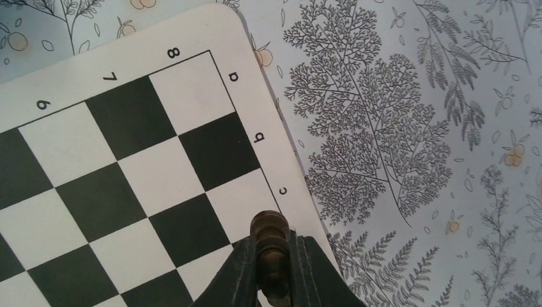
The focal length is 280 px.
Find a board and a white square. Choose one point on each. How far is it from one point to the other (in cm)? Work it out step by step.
Board: at (147, 157), depth ≈ 15.8 cm
White square: at (40, 231), depth ≈ 15.5 cm
Gap in the image plane ≈ 7.4 cm
Depth gap = 15.8 - 15.5 = 0.3 cm
Distance = √(gap in the image plane² + depth gap²) = √(7.4² + 0.3²) = 7.4 cm
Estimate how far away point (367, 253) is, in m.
0.190
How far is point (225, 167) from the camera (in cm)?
16.5
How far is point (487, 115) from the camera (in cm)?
18.8
